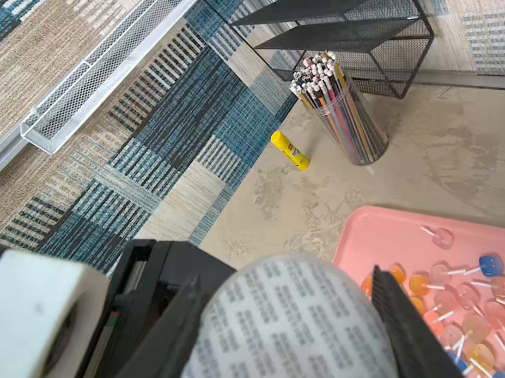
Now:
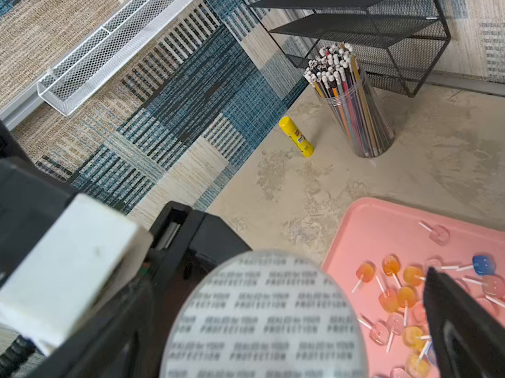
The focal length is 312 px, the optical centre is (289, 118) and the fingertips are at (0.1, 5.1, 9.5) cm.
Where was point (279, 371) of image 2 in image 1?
out of view
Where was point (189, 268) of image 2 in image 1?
[163, 304]
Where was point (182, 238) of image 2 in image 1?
[149, 276]
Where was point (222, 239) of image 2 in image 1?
[196, 272]
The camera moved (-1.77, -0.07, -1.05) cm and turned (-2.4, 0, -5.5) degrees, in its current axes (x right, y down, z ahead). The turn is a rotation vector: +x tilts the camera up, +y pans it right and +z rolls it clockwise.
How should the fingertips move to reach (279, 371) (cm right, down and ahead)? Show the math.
Match in image 1: out of view, so can't triangulate
Depth ≈ 7.5 cm
Right of the camera ≈ -0.3 cm
Down from the camera ≈ 5.7 cm
Offset = (right, down, depth) - fingertips = (-0.3, 5.7, 7.5) - (0.1, 5.1, 9.5) = (-0.4, 0.6, -2.0) cm
If I closed now, would that point be between the fingertips? yes
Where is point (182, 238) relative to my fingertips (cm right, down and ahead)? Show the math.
Match in image 1: (149, 276)
Lens distortion: small
Corrected for the turn = (149, 276) rotated by (2.4, 0, 5.5) degrees = (138, 246)
Shift in x = 138 - 182 = -44 px
Pixels from centre = 138 - 289 = -151 px
Depth = (focal length × move right - pixels from centre × move ahead) / shift = (312 × (-1.77) - (-151) × (-1.05)) / (-44) = (-552.24 - 158.55) / (-44) = -710.79 / (-44) = 16.2 cm
Right of the camera ≈ -5.6 cm
Down from the camera ≈ 5.8 cm
Offset = (right, down, depth) - fingertips = (-5.6, 5.8, 16.2) - (0.1, 5.1, 9.5) = (-5.7, 0.7, 6.7) cm
If I closed now, would that point be between the fingertips? no
